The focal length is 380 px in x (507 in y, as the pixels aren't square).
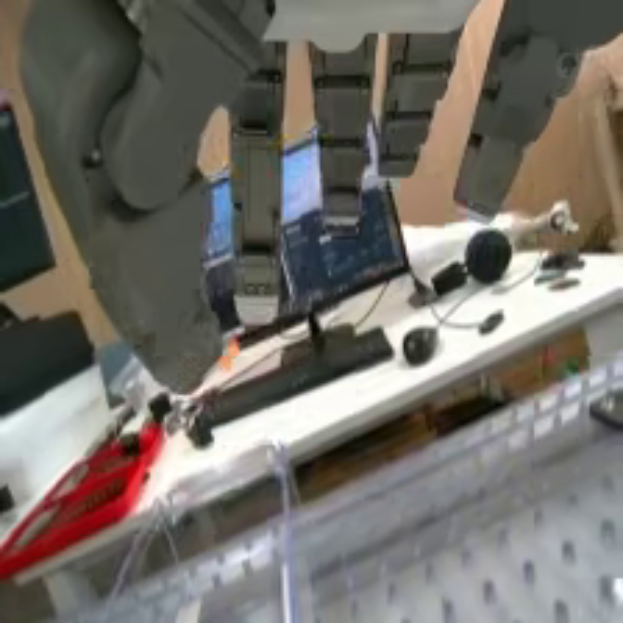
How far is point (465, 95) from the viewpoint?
8.157 ft

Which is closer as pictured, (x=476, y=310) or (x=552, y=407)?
(x=552, y=407)

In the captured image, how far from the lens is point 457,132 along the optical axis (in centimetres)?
249.9

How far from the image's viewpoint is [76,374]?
1.047 m

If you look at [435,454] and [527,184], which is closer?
[435,454]

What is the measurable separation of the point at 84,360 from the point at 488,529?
45.06 inches

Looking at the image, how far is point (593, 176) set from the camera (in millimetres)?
2741

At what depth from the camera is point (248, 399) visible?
0.795 meters

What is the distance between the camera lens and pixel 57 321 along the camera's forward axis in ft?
3.381

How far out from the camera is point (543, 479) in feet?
0.866

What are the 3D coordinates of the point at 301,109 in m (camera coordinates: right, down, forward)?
(-0.094, -1.037, 2.609)

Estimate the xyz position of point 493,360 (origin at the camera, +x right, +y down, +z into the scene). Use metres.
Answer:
(0.298, 0.063, 0.635)

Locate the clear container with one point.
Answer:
[290, 563]

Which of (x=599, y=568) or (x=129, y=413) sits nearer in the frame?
(x=599, y=568)

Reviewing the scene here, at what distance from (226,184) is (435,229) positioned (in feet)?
1.846

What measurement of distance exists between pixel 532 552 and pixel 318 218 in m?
0.801

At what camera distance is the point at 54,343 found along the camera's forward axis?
1.002m

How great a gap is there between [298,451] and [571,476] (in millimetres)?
412
